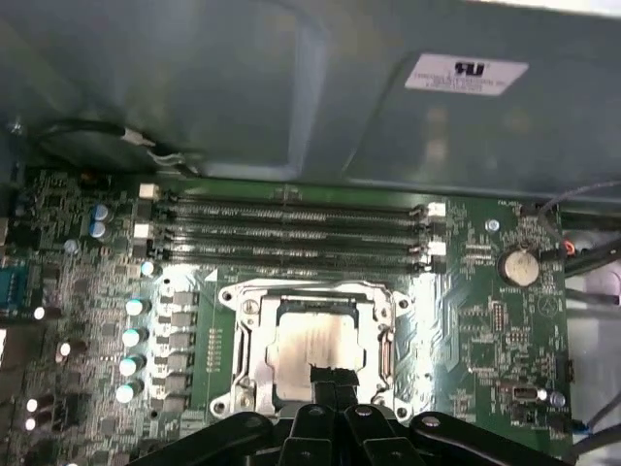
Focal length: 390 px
Q1. Depth of point (544,147) from the viewer?
A1. 15.6cm

Q2. Tell me the distance from the camera to point (109,437).
A2. 18.9cm

Q3. What depth does the camera see point (441,84) at?
A3. 11.6cm

Q4. For point (513,216) and point (397,163), which is farther from the camera?
A4. point (513,216)

Q5. Let me know the depth of point (277,115).
A5. 14.4cm

Q6. Determine whether point (145,43) is located at a distance greater than 8cm from the camera. Write 1 for yes and 0 for no.
A6. 1

Q7. How distant is point (513,216) from point (277,115)?
A7. 15.8cm

Q8. I want to know how far point (145,43) is from point (441,84).
A8. 8.7cm

